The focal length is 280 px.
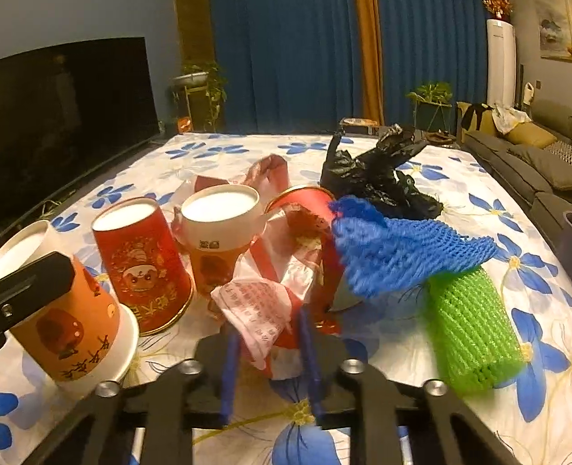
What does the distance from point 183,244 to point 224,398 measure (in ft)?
0.411

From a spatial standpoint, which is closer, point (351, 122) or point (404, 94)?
point (351, 122)

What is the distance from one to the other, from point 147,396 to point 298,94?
3355 mm

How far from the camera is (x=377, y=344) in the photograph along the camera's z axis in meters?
0.165

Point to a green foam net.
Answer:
(469, 327)

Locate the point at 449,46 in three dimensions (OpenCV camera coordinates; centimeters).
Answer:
(185.5, -209.2, 219.0)

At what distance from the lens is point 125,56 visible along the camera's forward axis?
1332 millimetres

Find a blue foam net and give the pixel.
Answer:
(397, 246)

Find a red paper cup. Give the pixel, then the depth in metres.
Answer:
(141,268), 0.161 metres

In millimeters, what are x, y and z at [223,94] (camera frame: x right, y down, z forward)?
(-541, -1250, 2245)

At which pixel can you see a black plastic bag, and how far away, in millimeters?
(379,178), 282 millimeters

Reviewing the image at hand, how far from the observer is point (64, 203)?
3.513ft

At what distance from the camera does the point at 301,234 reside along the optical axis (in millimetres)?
137

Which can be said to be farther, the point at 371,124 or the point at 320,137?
the point at 371,124

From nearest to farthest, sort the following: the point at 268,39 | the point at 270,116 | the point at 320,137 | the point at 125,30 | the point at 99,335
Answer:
the point at 99,335, the point at 320,137, the point at 125,30, the point at 268,39, the point at 270,116

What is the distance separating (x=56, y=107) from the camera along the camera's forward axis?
976mm

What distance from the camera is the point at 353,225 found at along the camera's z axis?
0.150 metres

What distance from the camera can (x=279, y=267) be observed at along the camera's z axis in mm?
123

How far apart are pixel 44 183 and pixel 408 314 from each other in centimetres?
156.9

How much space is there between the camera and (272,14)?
8.052 ft

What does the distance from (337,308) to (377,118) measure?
10.518 ft
